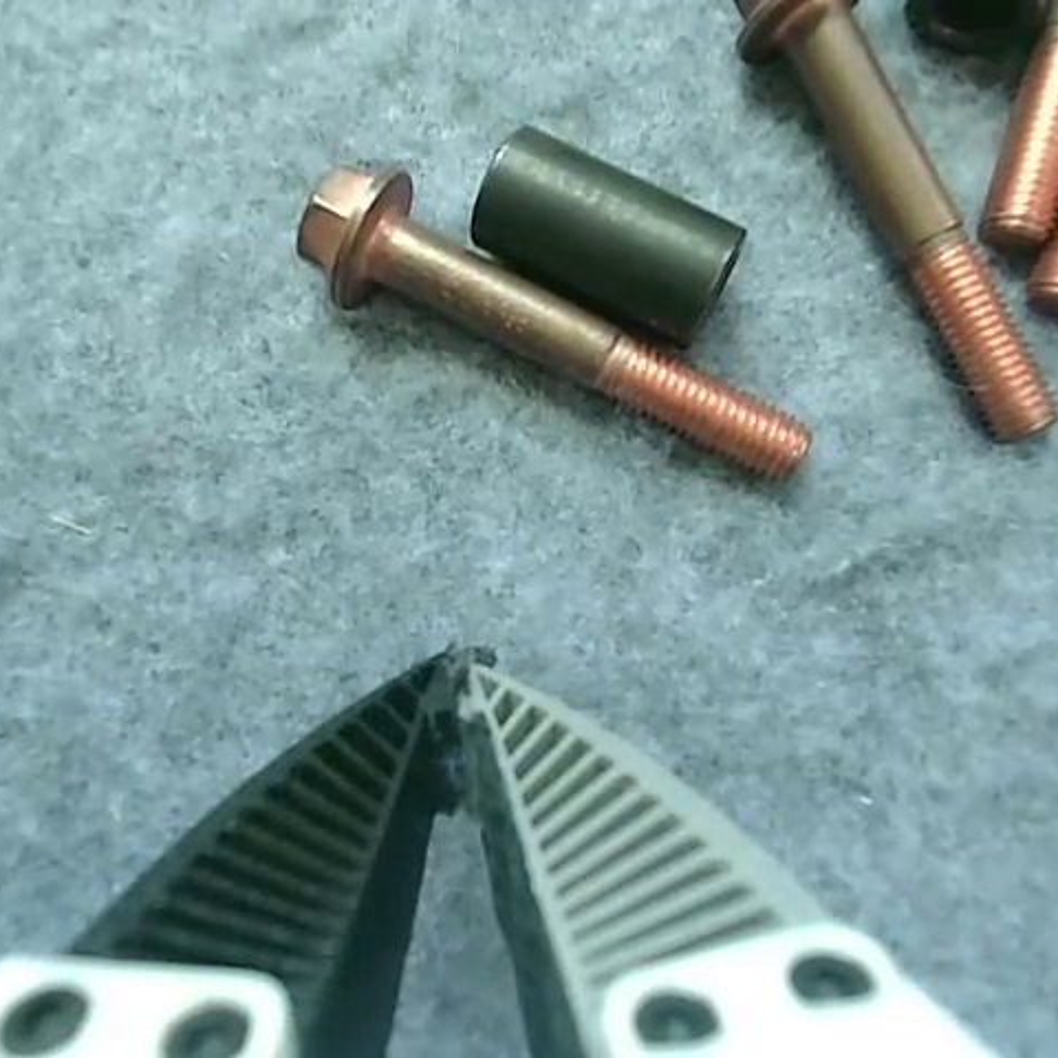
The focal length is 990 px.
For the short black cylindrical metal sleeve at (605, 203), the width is 1.8 centimeters.
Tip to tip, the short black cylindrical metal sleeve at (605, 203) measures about 3.5 centimeters.
